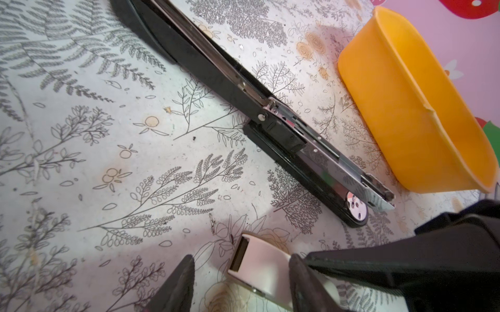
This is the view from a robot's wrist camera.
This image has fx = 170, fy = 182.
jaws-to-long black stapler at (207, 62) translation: Left: 24 mm, up: 92 mm, forward: 83 mm.
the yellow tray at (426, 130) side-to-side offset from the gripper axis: Right: 203 mm.
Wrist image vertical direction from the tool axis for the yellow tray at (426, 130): Up.
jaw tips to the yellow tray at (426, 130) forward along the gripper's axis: 122 mm.
